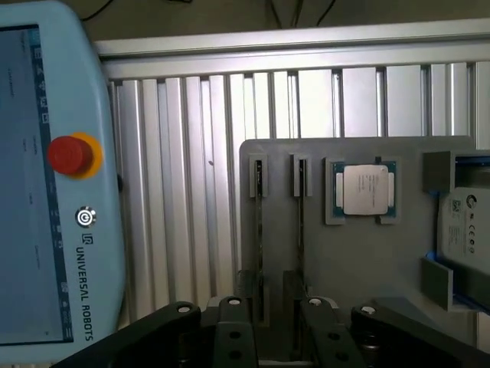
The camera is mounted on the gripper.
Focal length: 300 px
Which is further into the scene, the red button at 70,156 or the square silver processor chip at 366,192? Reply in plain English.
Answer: For the red button at 70,156 versus the square silver processor chip at 366,192, the deeper object is the square silver processor chip.
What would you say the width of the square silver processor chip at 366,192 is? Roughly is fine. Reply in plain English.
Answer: The square silver processor chip at 366,192 is approximately 40 millimeters in width.
